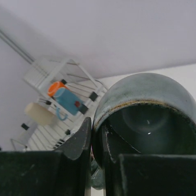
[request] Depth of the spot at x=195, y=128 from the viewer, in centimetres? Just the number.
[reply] 10.1
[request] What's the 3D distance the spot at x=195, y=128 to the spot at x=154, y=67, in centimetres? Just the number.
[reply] 54.1
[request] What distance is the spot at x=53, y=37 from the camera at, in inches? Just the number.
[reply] 27.2
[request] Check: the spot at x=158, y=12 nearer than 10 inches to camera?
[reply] no
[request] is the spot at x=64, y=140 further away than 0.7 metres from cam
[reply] no
